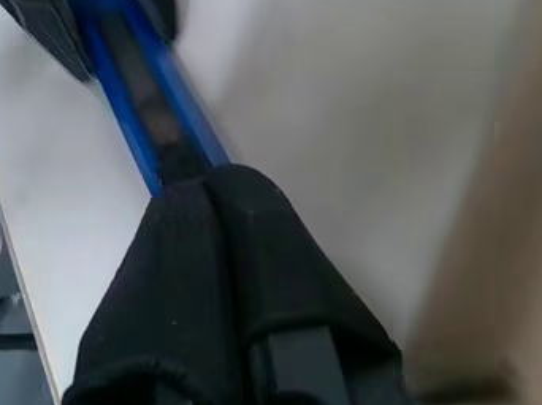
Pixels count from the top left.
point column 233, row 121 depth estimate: 4.9 inches
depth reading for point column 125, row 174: 4.6 inches
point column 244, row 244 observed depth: 2.8 inches
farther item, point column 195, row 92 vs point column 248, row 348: point column 195, row 92
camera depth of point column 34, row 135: 4.8 inches
